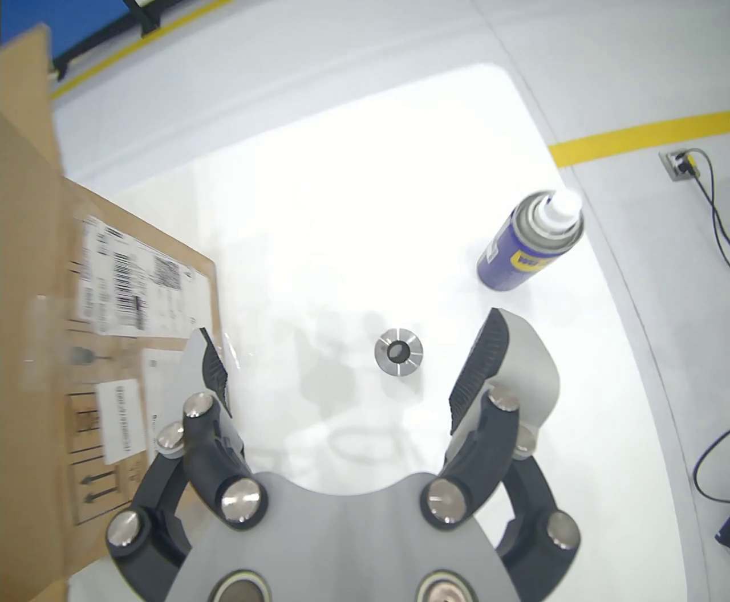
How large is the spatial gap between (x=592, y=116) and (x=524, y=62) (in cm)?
35.2

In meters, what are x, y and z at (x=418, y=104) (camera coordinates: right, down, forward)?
(0.076, -0.236, 0.308)

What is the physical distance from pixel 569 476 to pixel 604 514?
0.040 m

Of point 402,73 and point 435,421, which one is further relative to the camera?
point 402,73

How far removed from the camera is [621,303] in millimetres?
802

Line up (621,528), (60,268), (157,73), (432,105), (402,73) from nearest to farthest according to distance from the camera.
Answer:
(60,268) → (621,528) → (432,105) → (402,73) → (157,73)

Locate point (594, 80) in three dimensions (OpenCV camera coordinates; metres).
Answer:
(0.936, -0.885, 0.937)

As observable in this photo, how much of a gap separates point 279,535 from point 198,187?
39.3 cm

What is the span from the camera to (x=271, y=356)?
287mm

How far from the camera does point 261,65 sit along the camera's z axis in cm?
126.2

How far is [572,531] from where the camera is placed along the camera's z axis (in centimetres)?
6.1

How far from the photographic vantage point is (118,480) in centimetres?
17.3

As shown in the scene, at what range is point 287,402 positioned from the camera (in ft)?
0.901

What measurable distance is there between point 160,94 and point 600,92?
6.669ft

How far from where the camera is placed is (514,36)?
1.035 meters

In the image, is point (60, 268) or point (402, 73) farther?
point (402, 73)

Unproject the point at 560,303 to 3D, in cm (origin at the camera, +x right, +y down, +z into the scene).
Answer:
(19.0, -0.2, 24.7)

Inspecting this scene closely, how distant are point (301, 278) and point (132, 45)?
240.3 centimetres

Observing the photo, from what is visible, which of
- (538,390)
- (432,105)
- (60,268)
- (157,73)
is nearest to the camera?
(538,390)

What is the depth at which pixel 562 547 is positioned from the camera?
0.058 m

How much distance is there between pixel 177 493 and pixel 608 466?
308 millimetres

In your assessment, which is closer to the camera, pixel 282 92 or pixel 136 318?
pixel 136 318

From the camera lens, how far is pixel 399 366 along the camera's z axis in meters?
0.249
